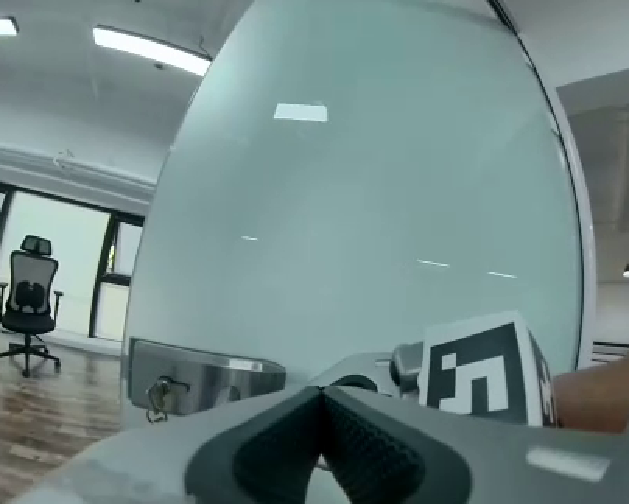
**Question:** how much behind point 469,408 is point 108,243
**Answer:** 91.6 inches

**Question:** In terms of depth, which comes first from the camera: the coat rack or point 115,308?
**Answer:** can't see any coat rack

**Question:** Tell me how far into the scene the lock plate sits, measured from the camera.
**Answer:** 9.1 inches

